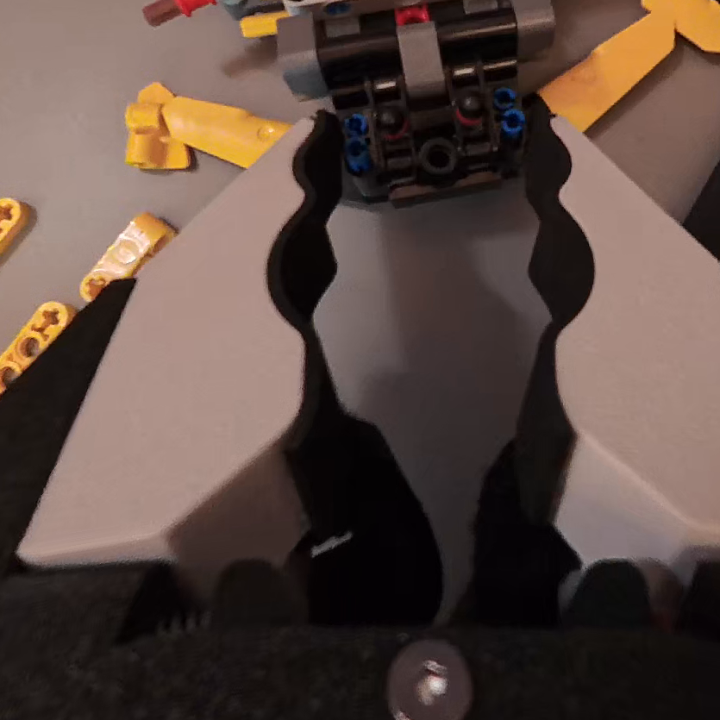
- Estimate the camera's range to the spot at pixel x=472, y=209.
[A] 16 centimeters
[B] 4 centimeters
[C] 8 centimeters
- [A] 16 centimeters
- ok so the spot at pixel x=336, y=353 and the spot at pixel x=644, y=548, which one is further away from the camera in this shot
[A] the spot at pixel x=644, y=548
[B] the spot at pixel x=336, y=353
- [B] the spot at pixel x=336, y=353
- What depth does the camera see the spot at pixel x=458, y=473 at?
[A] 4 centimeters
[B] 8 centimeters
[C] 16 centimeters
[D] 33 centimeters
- [C] 16 centimeters
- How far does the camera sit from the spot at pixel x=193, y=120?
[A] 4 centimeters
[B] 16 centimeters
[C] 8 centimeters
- [B] 16 centimeters
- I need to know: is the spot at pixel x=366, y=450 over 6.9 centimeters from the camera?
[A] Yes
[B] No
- [A] Yes
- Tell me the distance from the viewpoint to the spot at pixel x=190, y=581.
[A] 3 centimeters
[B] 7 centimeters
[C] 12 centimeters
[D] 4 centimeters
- [B] 7 centimeters
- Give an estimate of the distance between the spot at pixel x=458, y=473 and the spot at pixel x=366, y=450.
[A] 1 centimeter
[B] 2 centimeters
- [B] 2 centimeters
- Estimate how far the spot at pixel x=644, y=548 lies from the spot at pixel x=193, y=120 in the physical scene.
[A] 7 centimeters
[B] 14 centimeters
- [B] 14 centimeters
